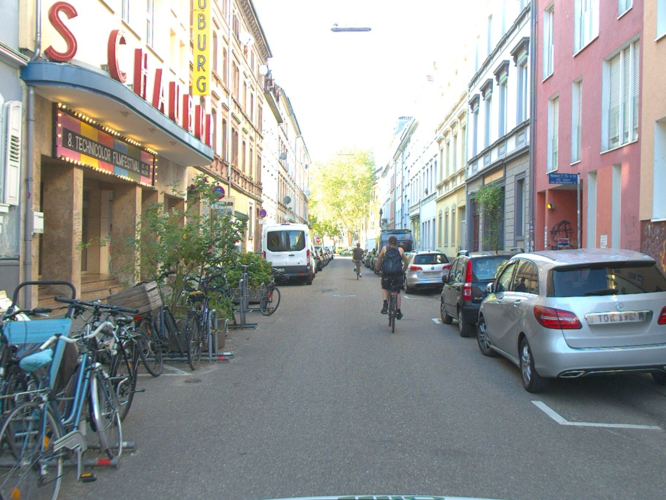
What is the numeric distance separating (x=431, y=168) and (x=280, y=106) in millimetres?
18208

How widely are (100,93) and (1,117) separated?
6.74 ft

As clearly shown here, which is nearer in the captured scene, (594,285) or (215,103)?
(594,285)

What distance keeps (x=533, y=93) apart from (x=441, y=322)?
9.84m

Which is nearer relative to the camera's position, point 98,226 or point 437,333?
point 437,333

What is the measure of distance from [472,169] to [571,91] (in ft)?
45.6

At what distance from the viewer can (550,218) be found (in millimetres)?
19793

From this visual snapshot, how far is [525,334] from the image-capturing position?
8.13m

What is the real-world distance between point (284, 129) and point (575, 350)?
59681 mm

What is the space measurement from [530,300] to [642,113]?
25.2 ft

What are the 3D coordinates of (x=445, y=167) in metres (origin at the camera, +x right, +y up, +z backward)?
(6.89, 4.83, -40.91)

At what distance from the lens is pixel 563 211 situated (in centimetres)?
1978

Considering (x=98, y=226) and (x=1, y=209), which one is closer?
(x=1, y=209)

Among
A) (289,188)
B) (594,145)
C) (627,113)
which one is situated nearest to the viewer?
(627,113)

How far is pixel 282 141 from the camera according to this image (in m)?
61.5

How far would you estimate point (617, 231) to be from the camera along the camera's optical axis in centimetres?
1497

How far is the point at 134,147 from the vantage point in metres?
18.2

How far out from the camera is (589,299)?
281 inches

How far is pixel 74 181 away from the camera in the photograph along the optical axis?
14470 mm

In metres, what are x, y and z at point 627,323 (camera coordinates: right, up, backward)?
(3.12, -0.75, -7.05)

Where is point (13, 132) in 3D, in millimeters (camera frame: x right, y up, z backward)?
(-5427, 1912, -11628)

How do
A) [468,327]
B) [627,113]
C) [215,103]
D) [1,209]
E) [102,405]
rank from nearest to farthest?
1. [102,405]
2. [1,209]
3. [468,327]
4. [627,113]
5. [215,103]

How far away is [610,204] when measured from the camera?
49.5ft
